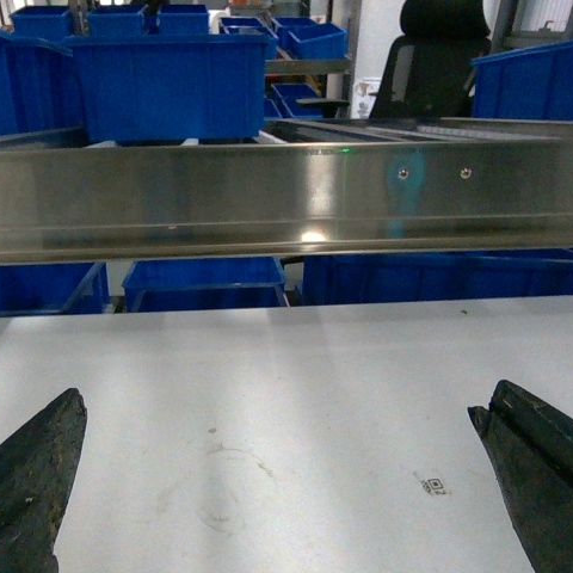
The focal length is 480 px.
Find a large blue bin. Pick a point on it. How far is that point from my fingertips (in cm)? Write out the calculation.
Where the fingertips would meet: pixel (288, 407), depth: about 10.0 cm
Large blue bin: pixel (159, 86), depth: about 83.4 cm
Forward = object depth - fingertip depth = 83.4 - 10.0 = 73.4 cm
Right of the fingertips: about -16.0 cm
Down from the fingertips: about -39.0 cm
Distance = sqrt(forward^2 + right^2 + down^2) = sqrt(73.4^2 + (-16.0)^2 + (-39.0)^2) = 84.6 cm
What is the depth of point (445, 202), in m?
0.435
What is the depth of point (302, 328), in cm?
48.6
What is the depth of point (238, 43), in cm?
81.4
